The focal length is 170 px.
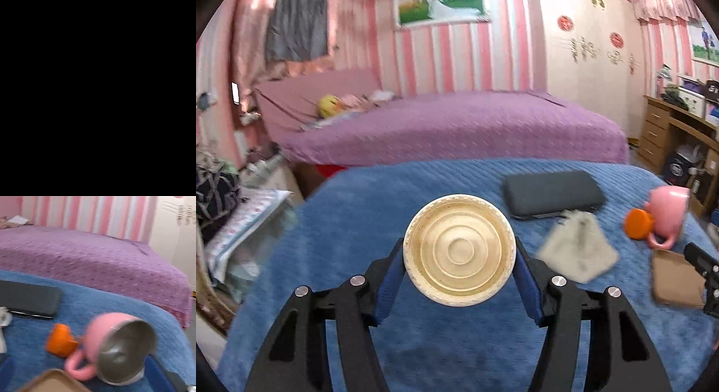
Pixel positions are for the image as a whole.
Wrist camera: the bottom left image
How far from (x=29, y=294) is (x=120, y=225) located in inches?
104.89

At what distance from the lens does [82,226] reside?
2685 millimetres

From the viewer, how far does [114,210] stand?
2.546m

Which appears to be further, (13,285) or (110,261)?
(110,261)

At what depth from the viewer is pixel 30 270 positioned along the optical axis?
2.981 feet

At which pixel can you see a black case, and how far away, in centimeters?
[20, 298], 27.2 centimeters

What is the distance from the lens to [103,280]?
903mm

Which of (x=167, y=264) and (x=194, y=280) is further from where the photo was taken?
(x=194, y=280)

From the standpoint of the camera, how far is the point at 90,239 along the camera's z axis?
1.515 metres

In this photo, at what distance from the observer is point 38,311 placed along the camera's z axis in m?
0.258

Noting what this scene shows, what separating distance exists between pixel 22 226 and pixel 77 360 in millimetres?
2579

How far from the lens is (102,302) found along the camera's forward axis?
32.6 cm

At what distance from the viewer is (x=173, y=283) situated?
34.43 inches

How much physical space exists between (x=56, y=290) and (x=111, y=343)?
0.150 m

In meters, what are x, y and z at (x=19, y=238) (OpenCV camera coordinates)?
(-0.550, -0.407, 1.067)

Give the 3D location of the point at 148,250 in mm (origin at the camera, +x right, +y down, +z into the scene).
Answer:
(542, -466, 1687)

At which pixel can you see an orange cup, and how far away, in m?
(60,340), 0.191 m

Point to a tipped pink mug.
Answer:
[113, 346]

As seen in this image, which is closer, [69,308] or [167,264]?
[69,308]

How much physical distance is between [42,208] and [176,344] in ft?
9.928
